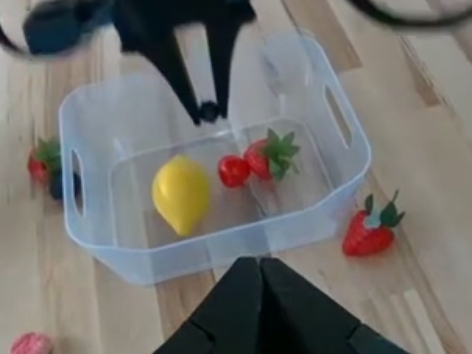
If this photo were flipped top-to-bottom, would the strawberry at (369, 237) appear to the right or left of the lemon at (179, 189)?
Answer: right
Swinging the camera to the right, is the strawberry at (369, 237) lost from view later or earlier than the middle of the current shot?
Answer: later
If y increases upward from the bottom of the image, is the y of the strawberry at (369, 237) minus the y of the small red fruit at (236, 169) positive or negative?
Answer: negative
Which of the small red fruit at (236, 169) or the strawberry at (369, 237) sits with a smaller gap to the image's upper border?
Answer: the small red fruit
